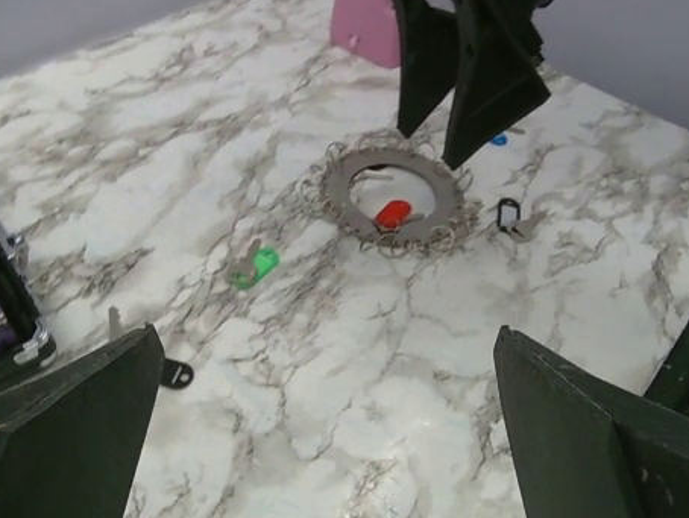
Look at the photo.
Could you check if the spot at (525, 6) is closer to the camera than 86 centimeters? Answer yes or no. Yes.
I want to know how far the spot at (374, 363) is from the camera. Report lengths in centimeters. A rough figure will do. ~45 centimeters.
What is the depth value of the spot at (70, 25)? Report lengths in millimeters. ~709 millimeters.
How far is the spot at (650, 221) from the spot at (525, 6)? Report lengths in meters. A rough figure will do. ~0.30 meters.
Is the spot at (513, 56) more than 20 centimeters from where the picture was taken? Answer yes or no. Yes.
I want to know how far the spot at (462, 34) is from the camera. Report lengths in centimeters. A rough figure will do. ~36 centimeters.
